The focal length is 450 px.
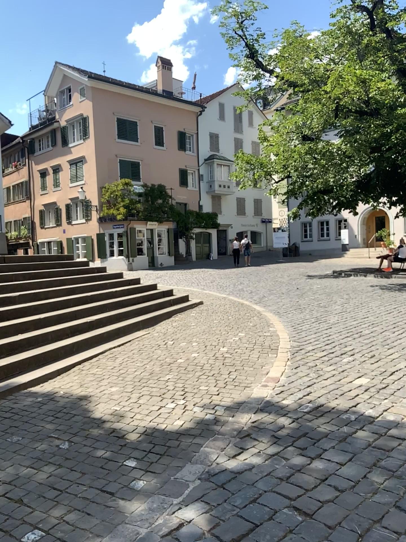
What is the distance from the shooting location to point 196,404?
4.19 meters

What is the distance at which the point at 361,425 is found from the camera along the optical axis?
3.55 meters

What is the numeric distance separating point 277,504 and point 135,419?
1637mm

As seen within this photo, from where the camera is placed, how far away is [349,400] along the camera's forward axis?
415 centimetres

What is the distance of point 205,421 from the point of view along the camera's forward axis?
3807mm

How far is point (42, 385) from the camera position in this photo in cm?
468

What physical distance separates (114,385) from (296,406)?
6.12 ft

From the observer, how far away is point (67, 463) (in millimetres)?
3117

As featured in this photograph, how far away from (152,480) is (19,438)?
126 centimetres

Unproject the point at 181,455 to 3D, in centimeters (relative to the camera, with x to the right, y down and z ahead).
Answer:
(-16, 132, 322)

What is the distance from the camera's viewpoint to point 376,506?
252 cm

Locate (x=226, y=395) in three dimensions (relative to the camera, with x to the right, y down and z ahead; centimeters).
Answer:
(22, 122, 438)

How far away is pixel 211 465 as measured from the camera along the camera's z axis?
3059 millimetres

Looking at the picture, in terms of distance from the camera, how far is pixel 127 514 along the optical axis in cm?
255

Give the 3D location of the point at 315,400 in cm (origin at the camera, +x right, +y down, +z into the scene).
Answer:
(103, 121, 418)
